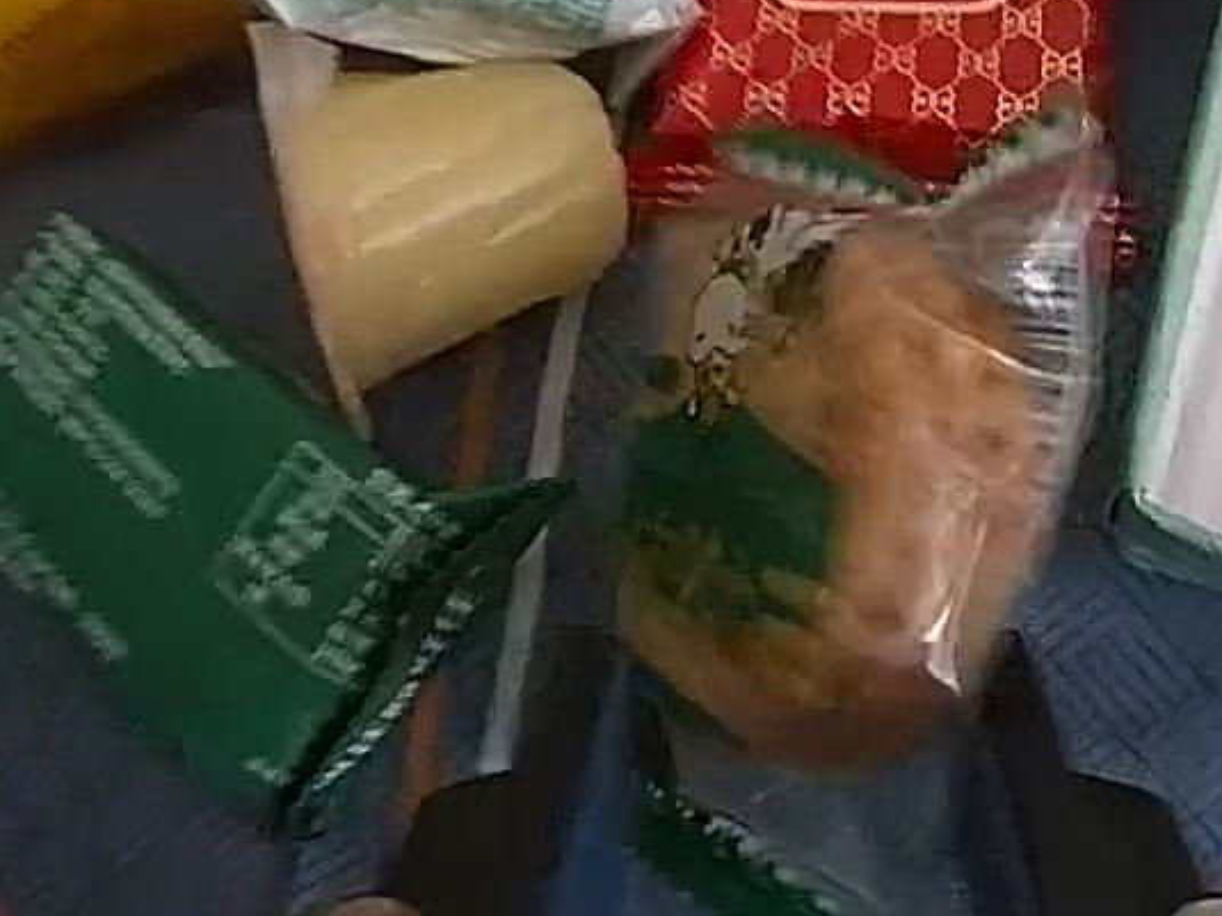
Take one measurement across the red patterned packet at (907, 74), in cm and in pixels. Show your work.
Physical size ≈ 5.2 cm
Opposite edges: (658, 74), (1111, 74)
Size in the image = 1111 - 658 = 453 px
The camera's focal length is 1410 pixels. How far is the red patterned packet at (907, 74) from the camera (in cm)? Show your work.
Depth = focal length × physical size / size in the image = 1410 × 5.2 / 453 = 16.2 cm
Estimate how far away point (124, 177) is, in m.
0.188
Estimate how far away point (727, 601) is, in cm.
11.0
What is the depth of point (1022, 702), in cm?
10.7
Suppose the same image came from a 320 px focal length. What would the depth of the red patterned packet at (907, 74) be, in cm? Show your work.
Depth = focal length × physical size / size in the image = 320 × 5.2 / 453 = 3.7 cm
